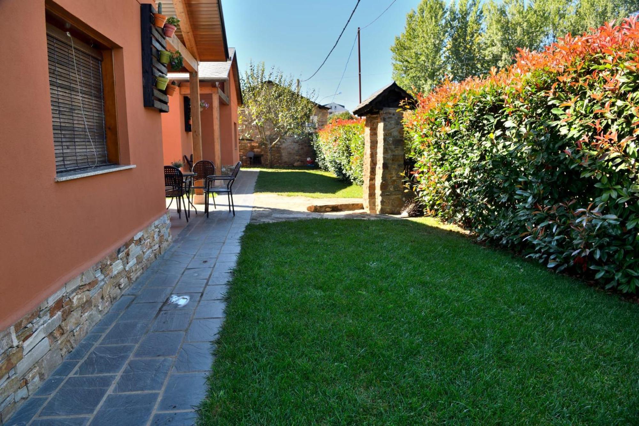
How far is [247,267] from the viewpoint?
14.1ft

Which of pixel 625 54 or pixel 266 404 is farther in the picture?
pixel 625 54

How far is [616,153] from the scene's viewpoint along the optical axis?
10.6ft

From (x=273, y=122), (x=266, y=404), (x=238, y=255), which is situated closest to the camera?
(x=266, y=404)

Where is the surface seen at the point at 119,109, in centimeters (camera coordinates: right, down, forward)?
(-184, -95, 386)

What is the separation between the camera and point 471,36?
108ft

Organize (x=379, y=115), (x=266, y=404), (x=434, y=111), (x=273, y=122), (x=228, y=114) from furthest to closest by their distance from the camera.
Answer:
(x=273, y=122), (x=228, y=114), (x=379, y=115), (x=434, y=111), (x=266, y=404)

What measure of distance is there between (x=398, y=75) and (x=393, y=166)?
3121 cm

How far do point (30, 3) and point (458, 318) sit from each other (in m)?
3.33

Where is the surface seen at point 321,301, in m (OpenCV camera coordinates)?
(0.01, 0.71, 3.35)

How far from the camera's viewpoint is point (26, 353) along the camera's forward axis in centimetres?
222

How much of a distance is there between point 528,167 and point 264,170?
646 inches

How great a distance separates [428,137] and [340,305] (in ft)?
13.1

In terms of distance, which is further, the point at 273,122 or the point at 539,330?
the point at 273,122

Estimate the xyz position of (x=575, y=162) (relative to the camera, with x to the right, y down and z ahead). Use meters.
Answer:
(2.18, -0.43, 3.59)

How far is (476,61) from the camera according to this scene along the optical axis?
108 feet

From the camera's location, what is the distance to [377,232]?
5.82 m

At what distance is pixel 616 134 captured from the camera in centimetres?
328

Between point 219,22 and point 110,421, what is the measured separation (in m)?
7.39

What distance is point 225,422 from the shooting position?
1.97 meters

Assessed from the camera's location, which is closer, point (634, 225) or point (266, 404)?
point (266, 404)

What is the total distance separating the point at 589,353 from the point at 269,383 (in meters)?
1.93

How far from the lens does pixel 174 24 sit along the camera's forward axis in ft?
18.9
